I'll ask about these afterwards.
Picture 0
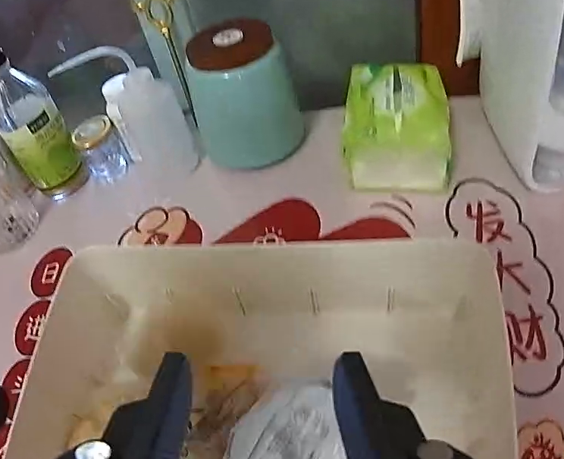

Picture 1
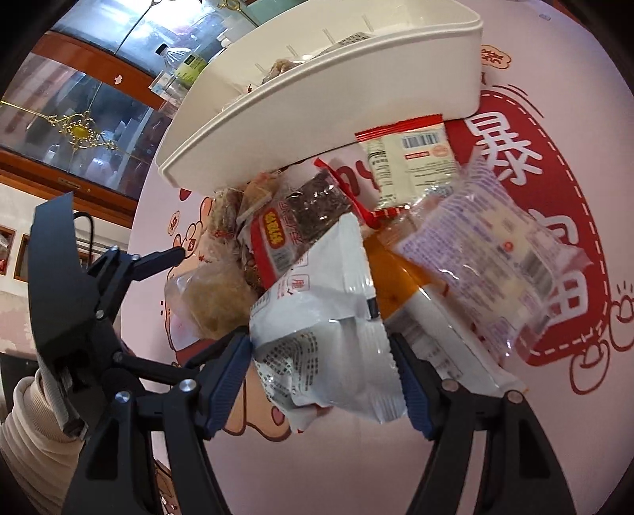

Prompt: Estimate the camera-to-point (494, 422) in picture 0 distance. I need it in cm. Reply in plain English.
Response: It's 24.2 centimetres away.

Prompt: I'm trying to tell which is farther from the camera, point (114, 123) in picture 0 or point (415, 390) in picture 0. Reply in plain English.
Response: I think point (114, 123) in picture 0.

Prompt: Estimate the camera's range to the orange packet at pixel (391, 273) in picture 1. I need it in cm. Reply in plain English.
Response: 12.5 centimetres from the camera.

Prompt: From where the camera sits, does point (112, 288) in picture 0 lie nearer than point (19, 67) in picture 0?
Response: Yes.

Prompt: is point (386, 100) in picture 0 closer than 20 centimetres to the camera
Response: No.

